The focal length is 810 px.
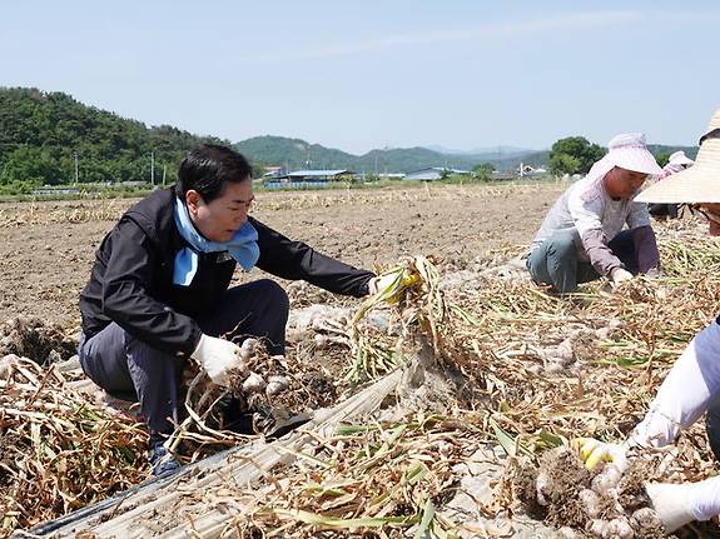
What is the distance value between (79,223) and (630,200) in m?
10.0

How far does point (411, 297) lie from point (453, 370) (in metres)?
0.26

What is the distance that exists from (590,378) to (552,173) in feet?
182

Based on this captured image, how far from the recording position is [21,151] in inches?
1712

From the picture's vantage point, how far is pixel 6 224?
1158 centimetres

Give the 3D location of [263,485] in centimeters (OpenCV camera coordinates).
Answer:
(-26, 58, 217)

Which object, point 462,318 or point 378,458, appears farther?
point 462,318

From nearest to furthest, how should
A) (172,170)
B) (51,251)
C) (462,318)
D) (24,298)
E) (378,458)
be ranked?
(378,458)
(462,318)
(24,298)
(51,251)
(172,170)

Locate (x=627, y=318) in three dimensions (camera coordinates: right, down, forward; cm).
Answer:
(117, 21, 355)

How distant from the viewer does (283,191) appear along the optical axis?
3103 cm

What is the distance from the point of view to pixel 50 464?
101 inches

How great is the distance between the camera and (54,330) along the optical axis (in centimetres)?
366

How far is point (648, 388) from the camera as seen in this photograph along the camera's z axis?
8.10 feet

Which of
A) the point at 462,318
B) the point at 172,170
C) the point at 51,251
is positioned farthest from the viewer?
the point at 172,170

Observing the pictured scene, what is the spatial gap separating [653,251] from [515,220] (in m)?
7.88

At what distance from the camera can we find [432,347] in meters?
2.49

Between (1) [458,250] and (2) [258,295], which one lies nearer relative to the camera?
(2) [258,295]

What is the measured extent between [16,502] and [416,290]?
1.39 metres

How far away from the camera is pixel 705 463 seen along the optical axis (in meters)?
2.07

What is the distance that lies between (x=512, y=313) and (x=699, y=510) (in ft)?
7.81

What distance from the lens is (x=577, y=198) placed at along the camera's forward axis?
4371 millimetres

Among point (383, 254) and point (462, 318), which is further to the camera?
point (383, 254)

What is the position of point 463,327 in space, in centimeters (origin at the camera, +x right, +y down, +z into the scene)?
(42, 23, 329)
